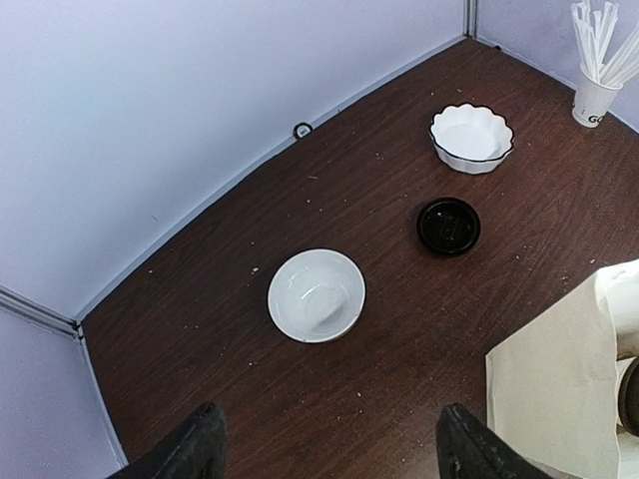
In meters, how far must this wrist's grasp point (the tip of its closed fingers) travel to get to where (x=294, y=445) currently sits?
0.34

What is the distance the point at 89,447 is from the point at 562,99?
108.3 cm

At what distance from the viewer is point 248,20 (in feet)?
1.40

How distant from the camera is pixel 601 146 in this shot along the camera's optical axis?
465mm

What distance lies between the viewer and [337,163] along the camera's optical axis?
56.3cm

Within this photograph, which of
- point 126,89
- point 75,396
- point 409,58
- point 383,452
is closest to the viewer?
point 383,452

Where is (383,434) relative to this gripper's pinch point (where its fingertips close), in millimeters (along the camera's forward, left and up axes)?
(262, -65, -167)

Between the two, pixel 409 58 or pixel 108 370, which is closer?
pixel 108 370

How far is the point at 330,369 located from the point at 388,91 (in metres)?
0.54

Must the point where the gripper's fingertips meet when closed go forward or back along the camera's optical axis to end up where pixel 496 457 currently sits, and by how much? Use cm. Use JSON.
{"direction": "back", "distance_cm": 3.3}

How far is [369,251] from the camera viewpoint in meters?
0.47

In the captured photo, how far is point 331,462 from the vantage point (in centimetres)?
35.1

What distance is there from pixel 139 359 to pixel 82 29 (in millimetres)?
498

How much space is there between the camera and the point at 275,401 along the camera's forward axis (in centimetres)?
40.1

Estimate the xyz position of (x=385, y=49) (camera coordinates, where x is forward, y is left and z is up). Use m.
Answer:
(0.626, -0.123, 0.429)

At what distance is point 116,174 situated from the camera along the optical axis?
459 millimetres

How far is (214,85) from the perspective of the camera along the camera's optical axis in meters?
0.47

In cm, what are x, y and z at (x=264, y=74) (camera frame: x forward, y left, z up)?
(51.3, 10.9, 29.8)

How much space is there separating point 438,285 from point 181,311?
389 millimetres

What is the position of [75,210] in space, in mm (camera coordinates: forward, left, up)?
(442, 415, 65)

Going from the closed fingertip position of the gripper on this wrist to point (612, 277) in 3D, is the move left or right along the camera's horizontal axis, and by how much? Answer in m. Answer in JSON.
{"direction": "right", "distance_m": 0.146}

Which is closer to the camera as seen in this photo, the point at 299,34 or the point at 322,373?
the point at 322,373

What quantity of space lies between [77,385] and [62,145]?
41.1cm

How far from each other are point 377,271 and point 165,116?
1.315 ft

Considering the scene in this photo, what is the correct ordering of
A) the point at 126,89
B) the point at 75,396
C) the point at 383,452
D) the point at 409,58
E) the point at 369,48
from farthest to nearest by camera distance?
1. the point at 409,58
2. the point at 369,48
3. the point at 75,396
4. the point at 126,89
5. the point at 383,452

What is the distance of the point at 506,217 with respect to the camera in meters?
0.45

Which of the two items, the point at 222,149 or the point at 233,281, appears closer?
the point at 233,281
